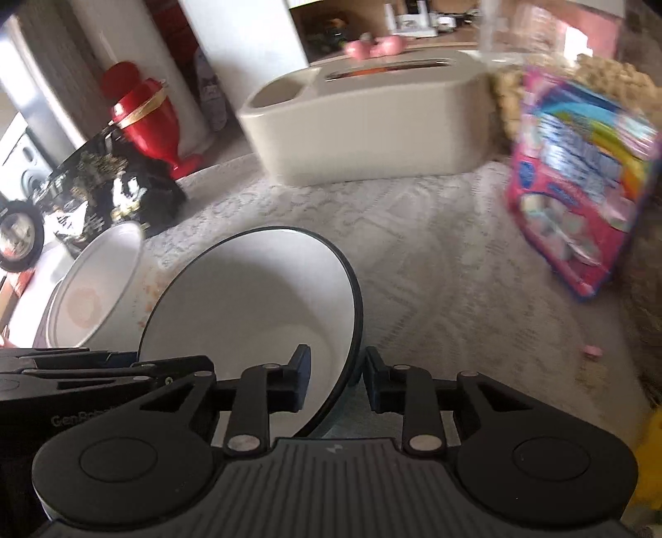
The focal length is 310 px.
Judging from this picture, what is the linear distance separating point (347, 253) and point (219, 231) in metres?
0.15

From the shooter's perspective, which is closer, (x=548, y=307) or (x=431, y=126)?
(x=548, y=307)

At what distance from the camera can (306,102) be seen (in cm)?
23.0

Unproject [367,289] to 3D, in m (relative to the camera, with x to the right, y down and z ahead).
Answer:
(0.024, 0.007, 0.227)

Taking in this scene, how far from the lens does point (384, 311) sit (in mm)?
213

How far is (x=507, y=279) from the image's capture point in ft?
0.64

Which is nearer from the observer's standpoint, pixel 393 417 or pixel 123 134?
pixel 393 417

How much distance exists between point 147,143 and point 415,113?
1.35m

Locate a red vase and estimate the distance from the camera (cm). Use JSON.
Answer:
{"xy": [142, 116], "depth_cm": 97.7}

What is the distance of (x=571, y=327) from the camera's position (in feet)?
0.53

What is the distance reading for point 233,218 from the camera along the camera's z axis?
328 mm

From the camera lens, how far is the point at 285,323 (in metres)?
0.16

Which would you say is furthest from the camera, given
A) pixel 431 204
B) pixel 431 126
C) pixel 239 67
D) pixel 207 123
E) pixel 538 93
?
pixel 207 123

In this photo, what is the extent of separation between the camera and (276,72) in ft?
3.97

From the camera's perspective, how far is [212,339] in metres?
0.16

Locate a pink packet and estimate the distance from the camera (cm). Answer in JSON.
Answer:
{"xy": [579, 182], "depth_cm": 15.1}

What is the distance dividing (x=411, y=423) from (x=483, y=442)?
17 millimetres

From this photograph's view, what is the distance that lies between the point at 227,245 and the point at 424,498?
142 millimetres

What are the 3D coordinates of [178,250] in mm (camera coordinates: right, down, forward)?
(-182, -34, 325)
